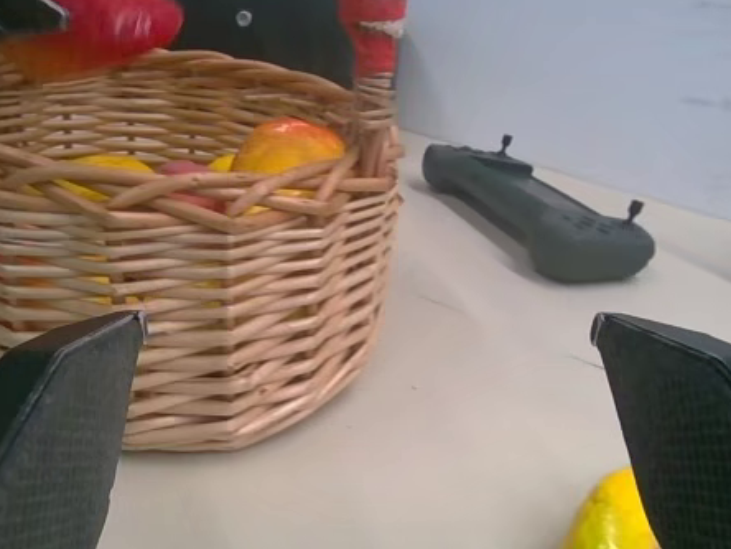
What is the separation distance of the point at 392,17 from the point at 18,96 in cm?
19.7

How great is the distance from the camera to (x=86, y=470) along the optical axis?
75mm

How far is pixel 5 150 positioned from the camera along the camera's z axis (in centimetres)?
18.5

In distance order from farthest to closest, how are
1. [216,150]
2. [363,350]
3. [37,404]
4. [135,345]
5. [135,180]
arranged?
[216,150] → [363,350] → [135,180] → [135,345] → [37,404]

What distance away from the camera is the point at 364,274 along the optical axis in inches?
9.84

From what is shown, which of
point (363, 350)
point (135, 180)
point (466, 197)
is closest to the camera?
point (135, 180)

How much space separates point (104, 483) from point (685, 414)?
0.240 feet

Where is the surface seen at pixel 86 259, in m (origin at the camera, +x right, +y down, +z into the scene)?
(-0.085, -0.005, 0.192)

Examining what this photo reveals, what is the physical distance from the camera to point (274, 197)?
199 mm

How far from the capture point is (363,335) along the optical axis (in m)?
0.265

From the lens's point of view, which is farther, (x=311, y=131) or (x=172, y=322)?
(x=311, y=131)

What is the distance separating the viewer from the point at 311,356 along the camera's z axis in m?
0.239

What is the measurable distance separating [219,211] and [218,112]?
0.196 m

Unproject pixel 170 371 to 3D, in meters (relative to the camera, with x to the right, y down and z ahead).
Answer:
(-0.065, 0.032, 0.210)

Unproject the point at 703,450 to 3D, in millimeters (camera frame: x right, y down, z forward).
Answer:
(38, 20, 75)

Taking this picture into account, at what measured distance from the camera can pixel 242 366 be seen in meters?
0.217

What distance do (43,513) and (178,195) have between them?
5.27 inches

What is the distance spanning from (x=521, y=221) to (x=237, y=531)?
0.336m

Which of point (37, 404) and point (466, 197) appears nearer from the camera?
point (37, 404)

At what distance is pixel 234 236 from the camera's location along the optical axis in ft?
0.645

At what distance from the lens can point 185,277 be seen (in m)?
0.197

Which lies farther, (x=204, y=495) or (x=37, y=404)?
(x=204, y=495)

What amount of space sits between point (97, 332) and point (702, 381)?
2.92 inches
